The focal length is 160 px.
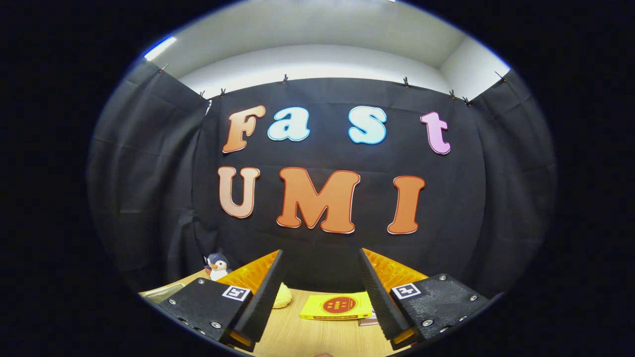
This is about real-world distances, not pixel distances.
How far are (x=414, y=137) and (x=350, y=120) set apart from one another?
0.330 metres

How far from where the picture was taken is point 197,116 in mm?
854

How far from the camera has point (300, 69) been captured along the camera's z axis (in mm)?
851

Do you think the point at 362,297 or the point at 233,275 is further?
the point at 362,297

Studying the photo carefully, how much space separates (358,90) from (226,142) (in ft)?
2.769

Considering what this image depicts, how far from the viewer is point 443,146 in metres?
0.638

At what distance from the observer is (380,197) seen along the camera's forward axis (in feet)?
2.207

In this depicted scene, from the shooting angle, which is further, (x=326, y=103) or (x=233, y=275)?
(x=326, y=103)

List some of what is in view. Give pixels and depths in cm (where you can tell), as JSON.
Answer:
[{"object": "black cloth wall", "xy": [461, 198], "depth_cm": 60.0}, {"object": "wooden desk", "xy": [302, 337]}, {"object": "small square black-and-white marker tag", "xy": [235, 292], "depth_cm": 6.2}, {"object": "flat yellow packet", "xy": [336, 306], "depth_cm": 43.2}, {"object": "small penguin toy", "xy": [217, 267], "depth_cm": 50.4}]

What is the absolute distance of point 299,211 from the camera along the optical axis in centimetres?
73.1

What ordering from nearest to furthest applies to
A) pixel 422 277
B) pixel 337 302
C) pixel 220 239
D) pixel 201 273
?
pixel 422 277 → pixel 337 302 → pixel 201 273 → pixel 220 239

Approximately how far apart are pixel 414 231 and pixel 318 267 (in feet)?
1.615

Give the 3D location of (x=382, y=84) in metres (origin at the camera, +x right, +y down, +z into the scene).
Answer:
(0.341, -0.653, 0.707)

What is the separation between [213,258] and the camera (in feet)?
1.658

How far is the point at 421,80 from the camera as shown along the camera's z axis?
0.695m

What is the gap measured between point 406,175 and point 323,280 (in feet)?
2.286

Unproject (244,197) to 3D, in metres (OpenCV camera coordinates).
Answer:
(-0.405, 0.073, 0.789)

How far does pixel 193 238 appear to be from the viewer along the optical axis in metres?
0.791
